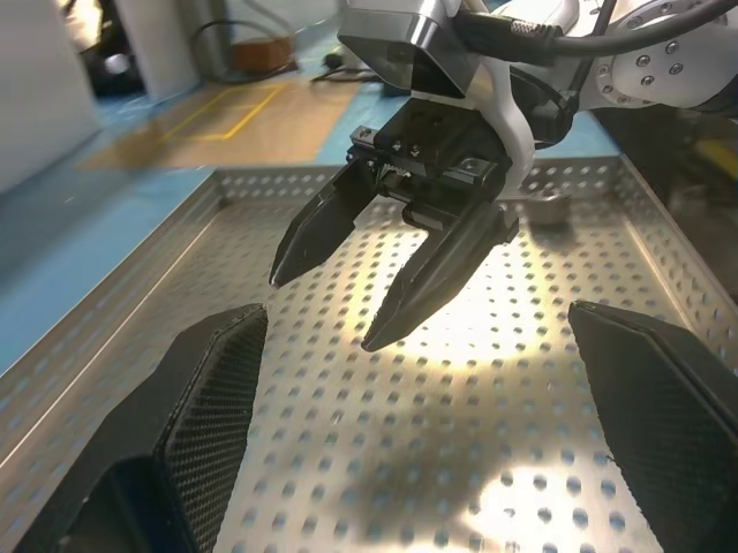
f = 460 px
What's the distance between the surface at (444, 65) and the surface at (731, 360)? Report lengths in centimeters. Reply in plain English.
My estimate is 21.9 cm.
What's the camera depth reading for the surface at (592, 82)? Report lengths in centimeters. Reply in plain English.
I'd say 23.4 cm.
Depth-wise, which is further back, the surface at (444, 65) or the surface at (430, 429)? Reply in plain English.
The surface at (430, 429) lies farther out.
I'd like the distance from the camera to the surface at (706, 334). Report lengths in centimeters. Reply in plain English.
It's about 25.8 cm away.
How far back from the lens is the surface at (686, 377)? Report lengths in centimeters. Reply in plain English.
It's 6.7 cm away.
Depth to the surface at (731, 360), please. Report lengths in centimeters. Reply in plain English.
Around 23.6 cm.
